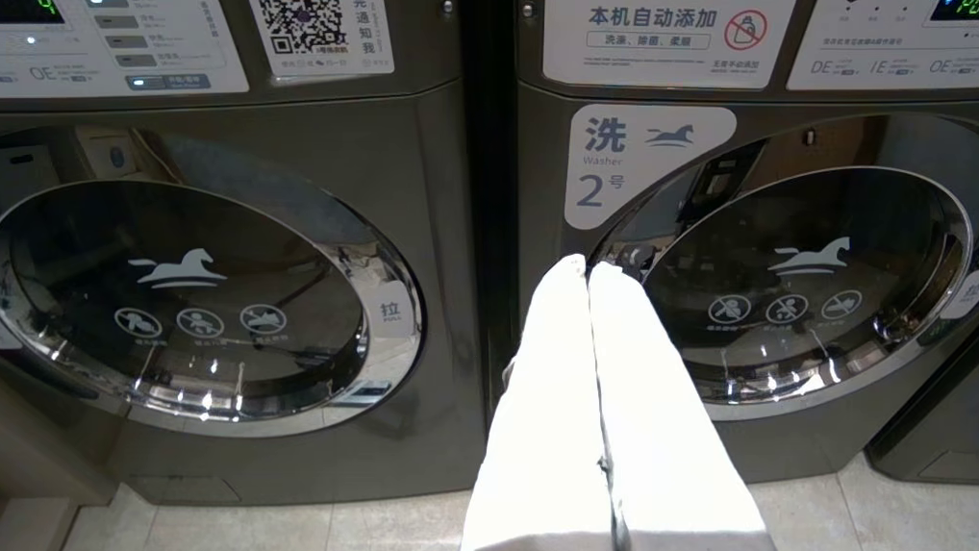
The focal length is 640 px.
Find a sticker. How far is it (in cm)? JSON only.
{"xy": [646, 27], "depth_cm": 49.5}
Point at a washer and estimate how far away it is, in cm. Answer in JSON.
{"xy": [825, 142], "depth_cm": 59.9}
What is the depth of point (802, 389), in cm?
94.6
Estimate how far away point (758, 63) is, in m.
0.521
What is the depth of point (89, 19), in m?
0.461
